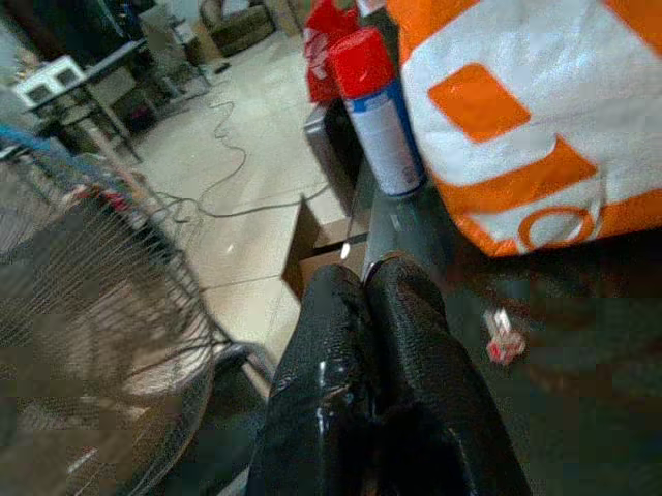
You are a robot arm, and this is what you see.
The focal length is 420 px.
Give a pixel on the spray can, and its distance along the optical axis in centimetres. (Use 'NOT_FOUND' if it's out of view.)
[382, 115], 44.6 centimeters
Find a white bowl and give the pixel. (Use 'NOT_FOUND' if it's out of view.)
NOT_FOUND
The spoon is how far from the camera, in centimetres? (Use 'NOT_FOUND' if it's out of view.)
NOT_FOUND
